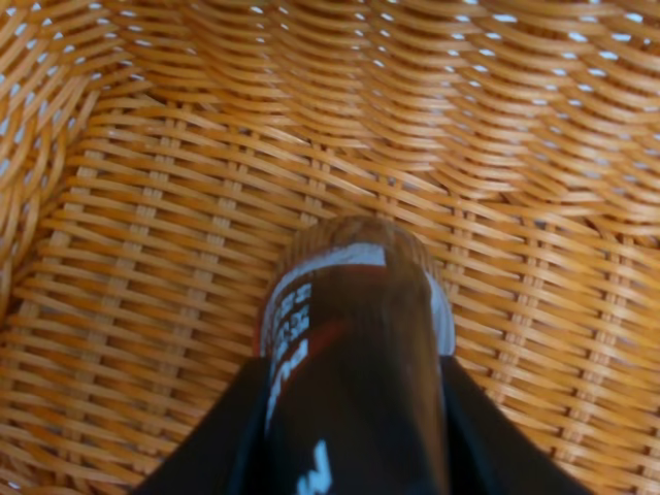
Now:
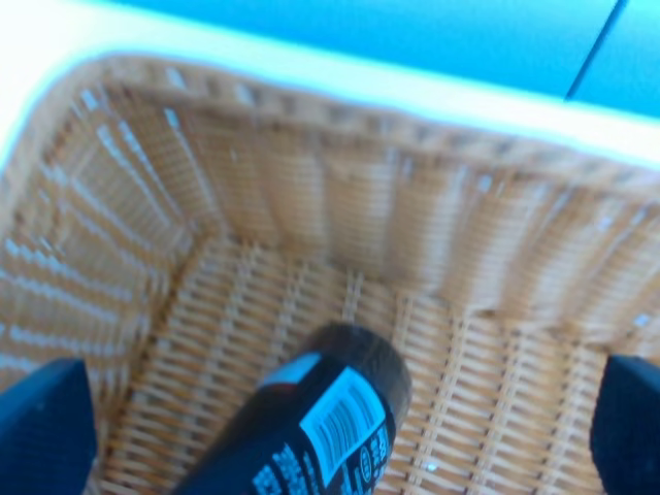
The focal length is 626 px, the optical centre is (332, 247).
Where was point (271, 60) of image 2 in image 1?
out of view
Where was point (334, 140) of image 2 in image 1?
out of view
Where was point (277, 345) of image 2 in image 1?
[217, 242]
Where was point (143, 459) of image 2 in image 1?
[38, 389]
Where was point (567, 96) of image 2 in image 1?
out of view
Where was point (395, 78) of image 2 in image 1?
out of view
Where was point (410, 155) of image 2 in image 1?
out of view
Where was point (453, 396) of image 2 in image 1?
[451, 308]
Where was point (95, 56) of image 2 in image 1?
out of view
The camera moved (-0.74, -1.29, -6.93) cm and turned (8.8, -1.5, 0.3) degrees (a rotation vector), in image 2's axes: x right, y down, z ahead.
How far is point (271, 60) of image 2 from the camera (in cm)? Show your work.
In image 1: out of view, so can't triangulate
Estimated depth ≈ 30.8 cm
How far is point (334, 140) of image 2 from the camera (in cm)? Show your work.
In image 1: out of view, so can't triangulate
Estimated depth ≈ 19.5 cm
